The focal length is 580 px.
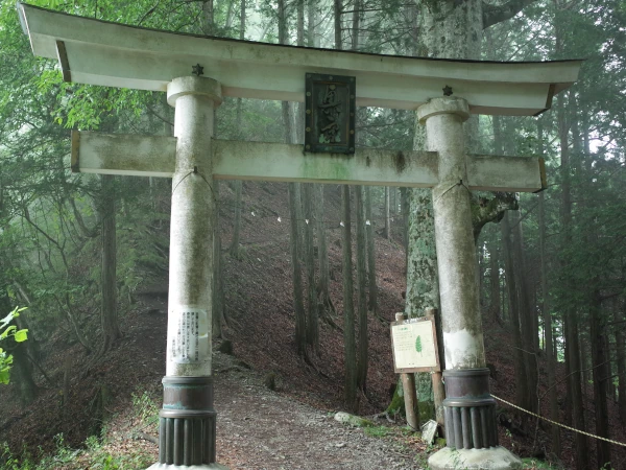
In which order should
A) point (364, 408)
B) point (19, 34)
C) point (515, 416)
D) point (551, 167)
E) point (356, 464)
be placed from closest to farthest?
point (356, 464) < point (19, 34) < point (364, 408) < point (515, 416) < point (551, 167)

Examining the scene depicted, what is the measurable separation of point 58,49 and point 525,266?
18.1 m

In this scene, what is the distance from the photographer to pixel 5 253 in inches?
479

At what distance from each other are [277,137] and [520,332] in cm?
1346

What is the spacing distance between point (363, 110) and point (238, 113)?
3.72m

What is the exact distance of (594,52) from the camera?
15721mm

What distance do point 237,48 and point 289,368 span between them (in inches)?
363

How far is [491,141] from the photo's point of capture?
23203mm

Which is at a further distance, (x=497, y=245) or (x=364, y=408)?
(x=497, y=245)

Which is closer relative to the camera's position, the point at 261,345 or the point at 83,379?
the point at 83,379

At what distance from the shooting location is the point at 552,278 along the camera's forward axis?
16.3m

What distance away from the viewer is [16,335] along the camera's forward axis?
338cm

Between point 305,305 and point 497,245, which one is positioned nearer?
point 305,305

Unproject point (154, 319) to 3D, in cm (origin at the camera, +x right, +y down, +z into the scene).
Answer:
(-361, 192, 1311)

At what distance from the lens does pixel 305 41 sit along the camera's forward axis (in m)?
17.9

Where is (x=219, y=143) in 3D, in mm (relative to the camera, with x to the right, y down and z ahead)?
(-927, -905, 5719)

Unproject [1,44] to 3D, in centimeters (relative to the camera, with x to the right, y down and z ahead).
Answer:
(-575, -352, 1048)

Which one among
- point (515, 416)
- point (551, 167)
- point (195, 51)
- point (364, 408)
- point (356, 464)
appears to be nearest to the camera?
point (195, 51)

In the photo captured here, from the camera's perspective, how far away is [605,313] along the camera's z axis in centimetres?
1554

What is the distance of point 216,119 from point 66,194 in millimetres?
4012

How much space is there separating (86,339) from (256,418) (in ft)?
19.1

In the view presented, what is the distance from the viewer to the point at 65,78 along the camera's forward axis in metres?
5.63

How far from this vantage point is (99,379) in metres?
11.0
